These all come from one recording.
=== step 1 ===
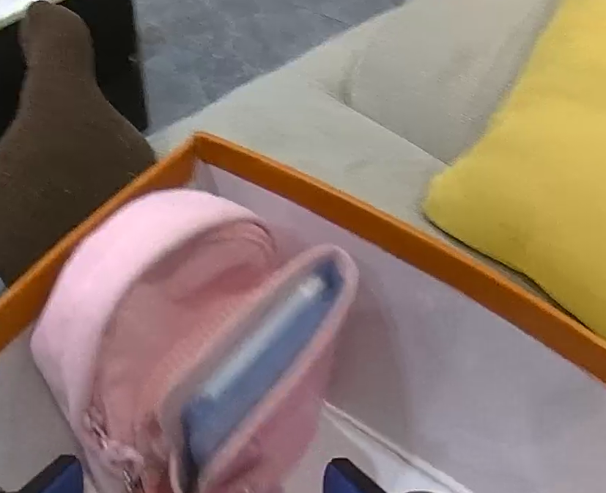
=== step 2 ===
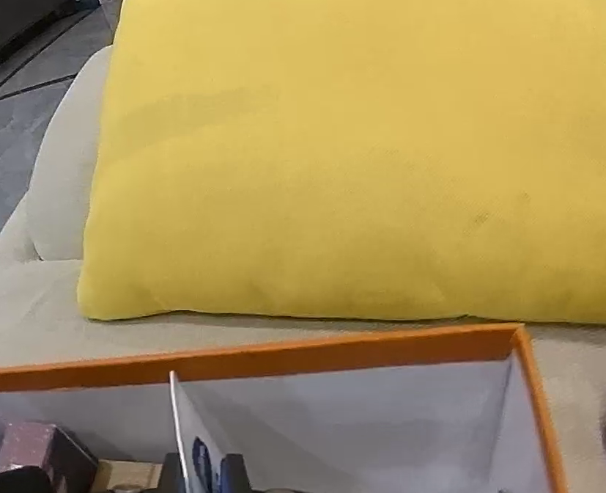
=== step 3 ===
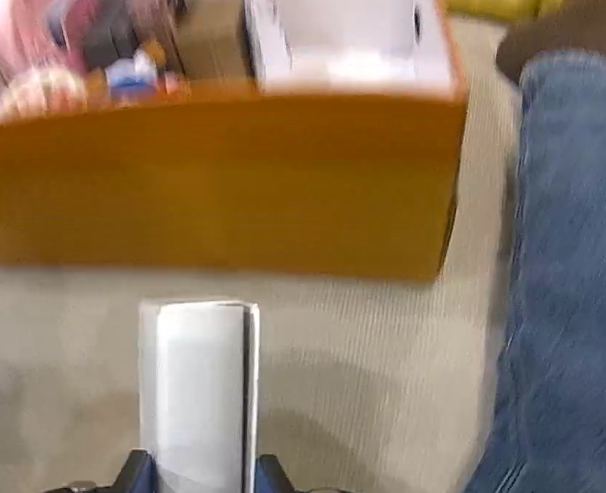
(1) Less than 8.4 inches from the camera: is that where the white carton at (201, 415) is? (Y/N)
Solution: Y
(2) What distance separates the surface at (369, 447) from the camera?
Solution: 9.1 inches.
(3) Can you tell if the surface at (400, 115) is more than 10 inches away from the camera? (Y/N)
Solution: N
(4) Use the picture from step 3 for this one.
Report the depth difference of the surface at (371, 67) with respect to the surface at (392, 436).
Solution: The surface at (371, 67) sits 6.3 inches further back.
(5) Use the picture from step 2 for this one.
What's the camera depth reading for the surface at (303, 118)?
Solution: The surface at (303, 118) sits about 11.7 inches away.
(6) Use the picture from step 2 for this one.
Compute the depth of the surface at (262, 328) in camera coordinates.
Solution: 12.7 inches.
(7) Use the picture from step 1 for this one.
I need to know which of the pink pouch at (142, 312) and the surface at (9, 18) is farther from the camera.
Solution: It's the surface at (9, 18).
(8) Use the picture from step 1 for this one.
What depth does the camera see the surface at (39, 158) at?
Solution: Approximately 12.4 inches.
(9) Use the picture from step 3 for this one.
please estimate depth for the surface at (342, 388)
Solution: Approximately 9.8 inches.
